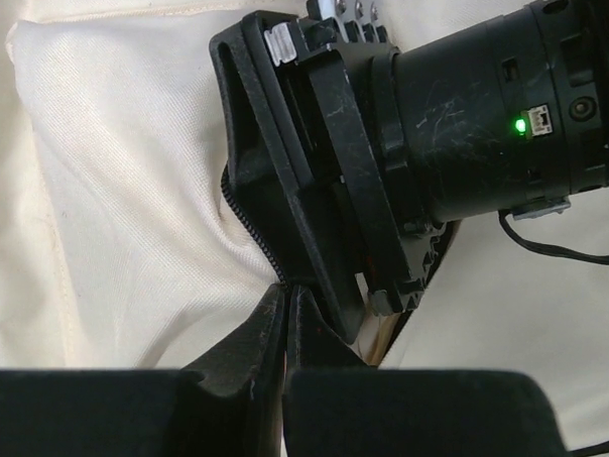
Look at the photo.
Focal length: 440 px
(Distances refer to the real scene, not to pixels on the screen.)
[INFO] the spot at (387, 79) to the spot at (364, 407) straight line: 11 centimetres
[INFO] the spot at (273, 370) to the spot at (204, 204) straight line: 10 centimetres
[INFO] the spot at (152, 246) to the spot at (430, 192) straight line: 11 centimetres
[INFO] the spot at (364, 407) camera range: 3 centimetres
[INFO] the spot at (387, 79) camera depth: 12 centimetres
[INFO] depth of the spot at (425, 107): 12 centimetres
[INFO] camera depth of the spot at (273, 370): 8 centimetres
